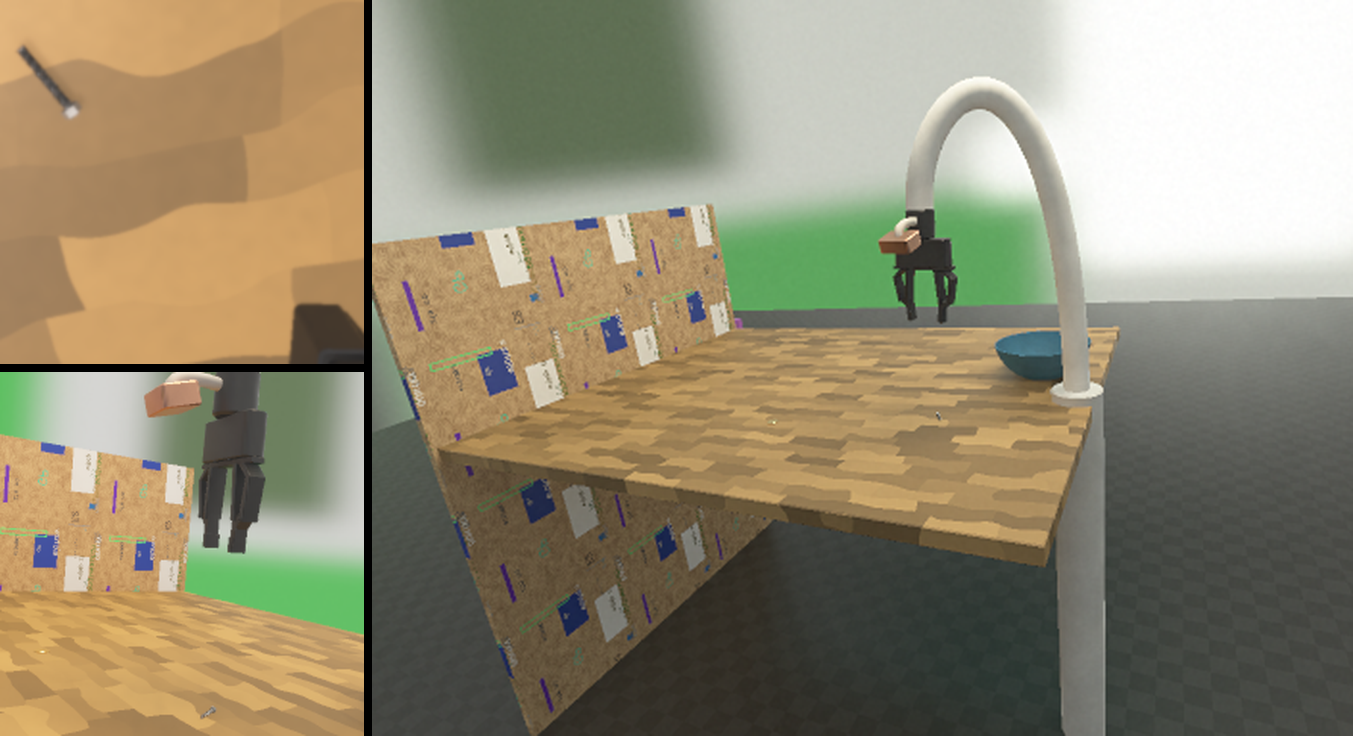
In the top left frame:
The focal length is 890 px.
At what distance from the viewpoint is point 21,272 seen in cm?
33.4

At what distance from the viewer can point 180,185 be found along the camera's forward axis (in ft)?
1.091

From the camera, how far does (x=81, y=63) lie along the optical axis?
31.2cm

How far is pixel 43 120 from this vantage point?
31.7cm

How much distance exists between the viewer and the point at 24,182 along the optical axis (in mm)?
323

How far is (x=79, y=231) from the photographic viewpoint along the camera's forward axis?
332 mm
